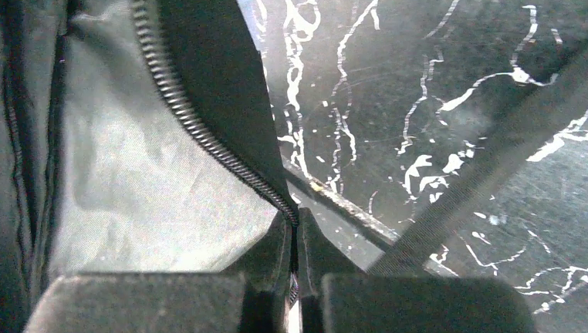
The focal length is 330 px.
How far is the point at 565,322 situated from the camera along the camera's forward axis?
0.19 meters

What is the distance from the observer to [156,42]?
0.245 feet

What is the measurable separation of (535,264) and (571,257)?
0.02 m

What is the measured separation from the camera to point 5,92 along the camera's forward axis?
0.940ft

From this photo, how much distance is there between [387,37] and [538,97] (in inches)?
2.97

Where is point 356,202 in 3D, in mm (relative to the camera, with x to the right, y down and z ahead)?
(51, 29, 272)

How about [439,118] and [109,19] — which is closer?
[439,118]

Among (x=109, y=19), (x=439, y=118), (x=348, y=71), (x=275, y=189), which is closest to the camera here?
(x=275, y=189)

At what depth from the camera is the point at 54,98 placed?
0.992 feet

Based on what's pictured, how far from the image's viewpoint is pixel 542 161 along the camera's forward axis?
0.502 ft

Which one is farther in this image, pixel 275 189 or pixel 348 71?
pixel 348 71

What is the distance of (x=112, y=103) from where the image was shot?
30.7 centimetres

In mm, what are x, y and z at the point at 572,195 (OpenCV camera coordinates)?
(130, 14, 151)

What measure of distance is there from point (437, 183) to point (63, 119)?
324 millimetres

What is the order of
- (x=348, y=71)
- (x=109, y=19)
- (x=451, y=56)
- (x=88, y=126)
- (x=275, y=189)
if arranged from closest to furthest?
(x=275, y=189)
(x=451, y=56)
(x=348, y=71)
(x=109, y=19)
(x=88, y=126)

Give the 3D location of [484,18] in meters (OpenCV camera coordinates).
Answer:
(0.081, -0.062, 0.139)

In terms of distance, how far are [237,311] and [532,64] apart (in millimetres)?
156

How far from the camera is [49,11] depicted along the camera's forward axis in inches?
11.02

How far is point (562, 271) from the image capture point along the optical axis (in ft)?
0.58

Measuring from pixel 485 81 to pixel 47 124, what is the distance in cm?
35.1

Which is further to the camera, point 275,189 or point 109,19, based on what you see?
point 109,19

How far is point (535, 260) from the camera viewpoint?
184mm

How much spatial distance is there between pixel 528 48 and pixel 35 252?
423mm
